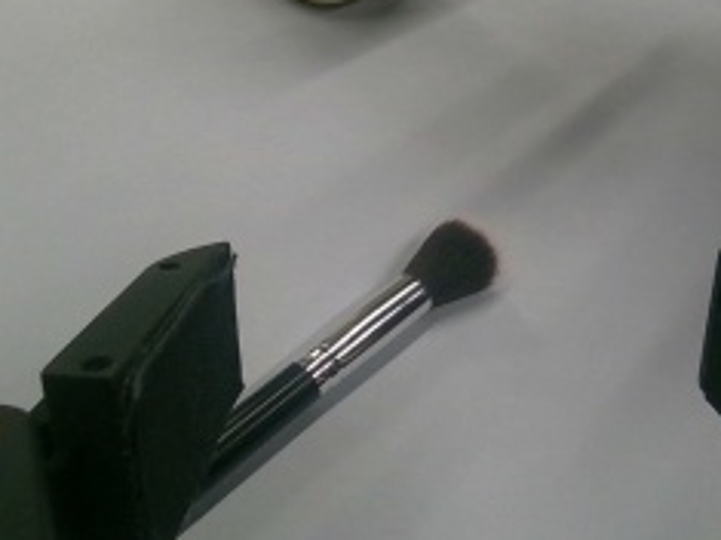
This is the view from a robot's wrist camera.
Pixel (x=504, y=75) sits 30 centimetres from the camera.
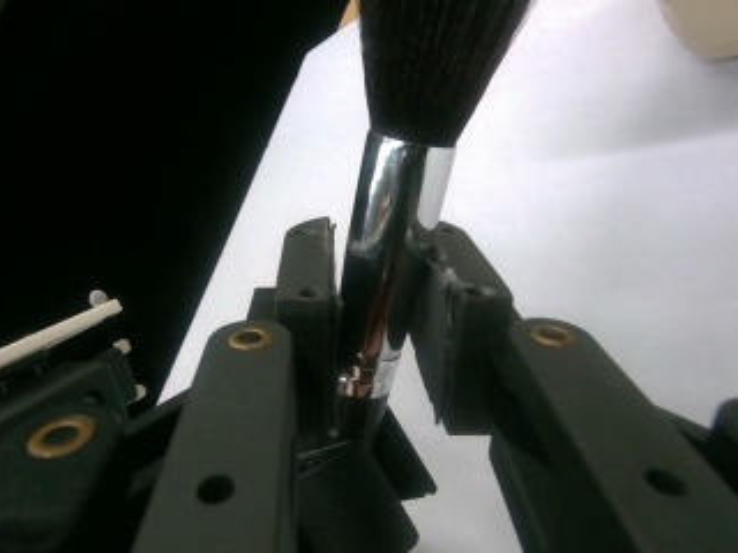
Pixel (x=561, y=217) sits 22 centimetres from the camera.
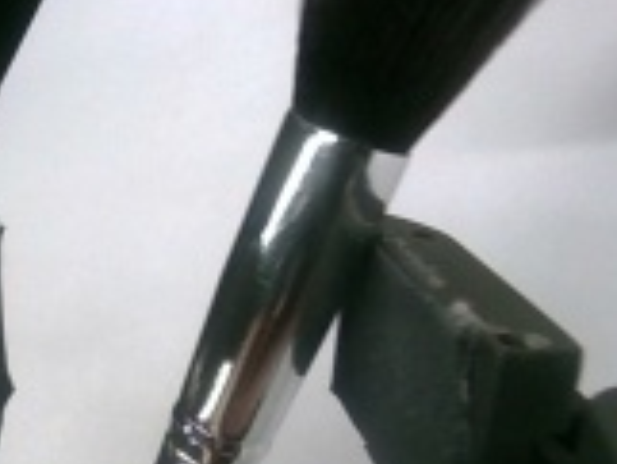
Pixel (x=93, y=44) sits 46 centimetres from the camera.
